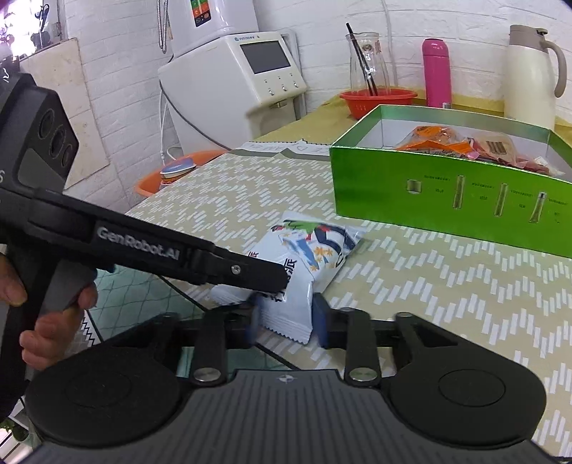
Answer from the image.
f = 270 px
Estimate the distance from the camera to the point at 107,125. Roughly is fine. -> 727mm.
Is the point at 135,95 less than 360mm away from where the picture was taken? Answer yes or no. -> No.
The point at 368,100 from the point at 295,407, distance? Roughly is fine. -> 557mm.
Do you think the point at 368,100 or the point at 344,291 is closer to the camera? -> The point at 344,291.
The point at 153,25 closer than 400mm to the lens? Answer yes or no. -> No.
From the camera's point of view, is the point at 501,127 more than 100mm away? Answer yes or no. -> Yes.
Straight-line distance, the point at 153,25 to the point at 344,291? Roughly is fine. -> 1145mm.
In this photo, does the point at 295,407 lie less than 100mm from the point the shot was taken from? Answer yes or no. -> Yes.
